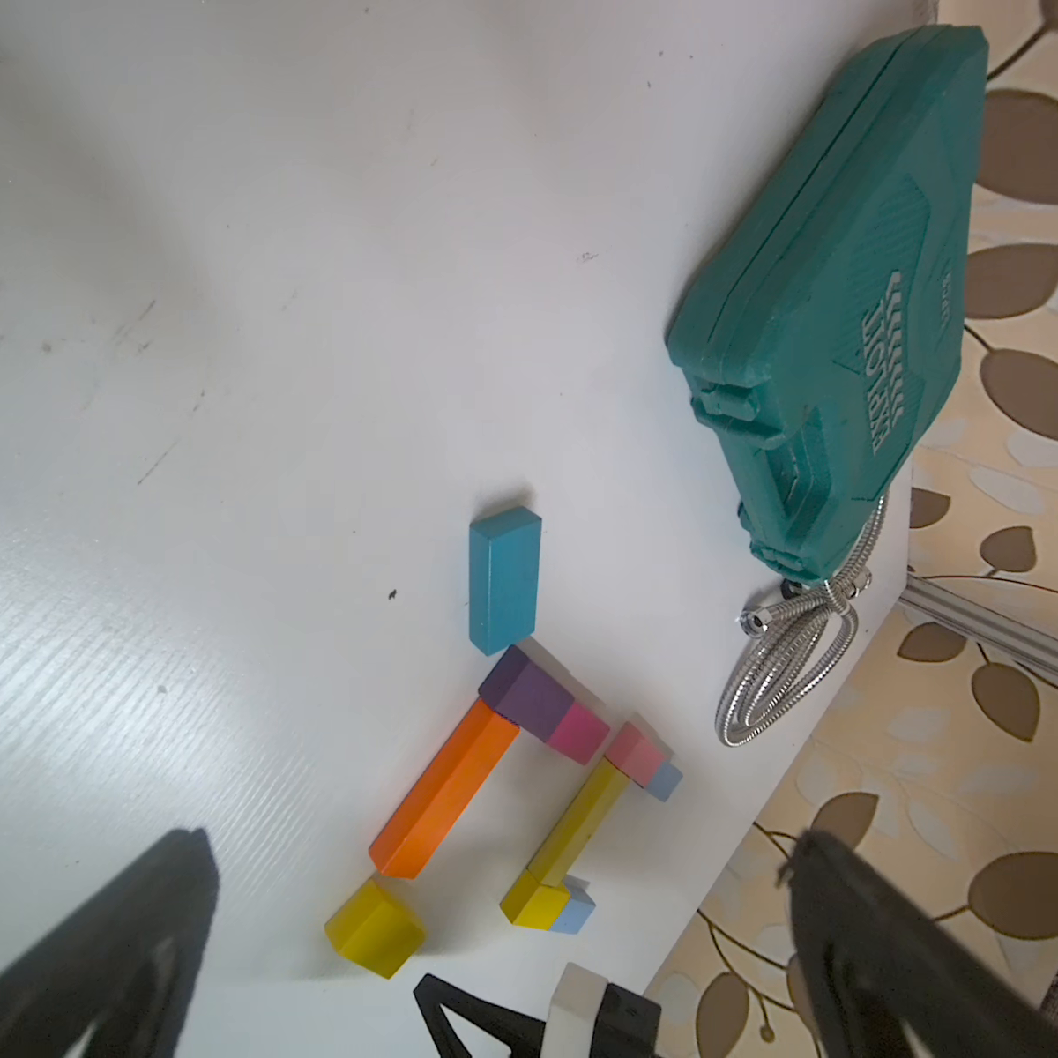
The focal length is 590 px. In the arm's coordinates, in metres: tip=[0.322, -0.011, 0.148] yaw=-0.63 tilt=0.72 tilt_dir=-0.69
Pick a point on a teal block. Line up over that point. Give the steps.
Teal block: pixel (506, 534)
Where the gripper would land: (216, 535)
Offset right in the image ~ 0.105 m
Offset up in the image ~ -0.032 m
Image right, in the arm's axes = (cos(yaw), sin(yaw)) = (cos(-0.63), sin(-0.63)) = (0.808, -0.589)
Image up, in the arm's axes = (-sin(yaw), cos(yaw)) = (0.589, 0.808)
Move = offset right * image right + offset up * image up = 0.105 * (0.808, -0.589) + (-0.032) * (0.589, 0.808) = (0.066, -0.088) m
Goal = tip + move = (0.322, -0.011) + (0.066, -0.088) = (0.388, -0.099) m
Distance to move = sqrt(0.066**2 + (-0.088)**2) = 0.110 m
Lined up already (within 0.02 m)? 0.110 >= 0.02, so no
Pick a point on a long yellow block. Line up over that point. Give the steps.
Long yellow block: pixel (606, 780)
Where the gripper would land: (216, 535)
Offset right in the image ~ 0.198 m
Offset up in the image ~ -0.251 m
Image right, in the arm's axes = (cos(yaw), sin(yaw)) = (cos(-0.63), sin(-0.63)) = (0.808, -0.589)
Image up, in the arm's axes = (-sin(yaw), cos(yaw)) = (0.589, 0.808)
Move = offset right * image right + offset up * image up = 0.198 * (0.808, -0.589) + (-0.251) * (0.589, 0.808) = (0.012, -0.319) m
Goal = tip + move = (0.322, -0.011) + (0.012, -0.319) = (0.334, -0.330) m
Distance to move = sqrt(0.012**2 + (-0.319)**2) = 0.319 m
Lined up already (within 0.02 m)? 0.319 >= 0.02, so no
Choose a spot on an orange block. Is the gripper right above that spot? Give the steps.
Orange block: pixel (412, 835)
Where the gripper would land: (216, 535)
Offset right in the image ~ 0.049 m
Offset up in the image ~ -0.170 m
Image right, in the arm's axes = (cos(yaw), sin(yaw)) = (cos(-0.63), sin(-0.63)) = (0.808, -0.589)
Image up, in the arm's axes = (-sin(yaw), cos(yaw)) = (0.589, 0.808)
Move = offset right * image right + offset up * image up = 0.049 * (0.808, -0.589) + (-0.170) * (0.589, 0.808) = (-0.061, -0.166) m
Goal = tip + move = (0.322, -0.011) + (-0.061, -0.166) = (0.261, -0.177) m
Distance to move = sqrt((-0.061)**2 + (-0.166)**2) = 0.177 m
Lined up (within 0.02 m)? 0.177 >= 0.02, so no
